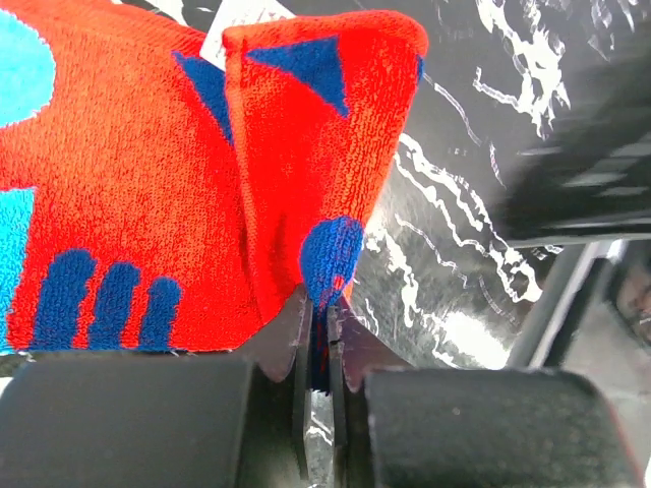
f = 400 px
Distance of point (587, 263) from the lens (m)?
0.290

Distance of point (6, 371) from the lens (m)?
0.129

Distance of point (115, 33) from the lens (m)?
0.146

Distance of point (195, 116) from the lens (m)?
0.154

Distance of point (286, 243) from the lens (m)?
0.141

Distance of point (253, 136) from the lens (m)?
0.146

